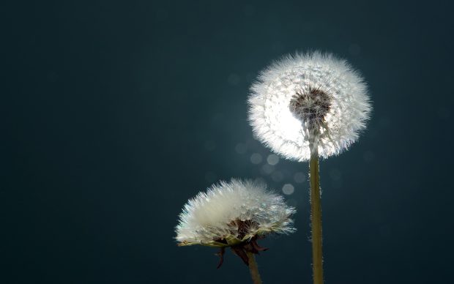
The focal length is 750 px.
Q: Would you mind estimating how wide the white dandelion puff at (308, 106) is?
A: ~4.5 centimetres
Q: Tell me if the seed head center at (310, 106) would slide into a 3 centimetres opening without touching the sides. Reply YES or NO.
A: YES
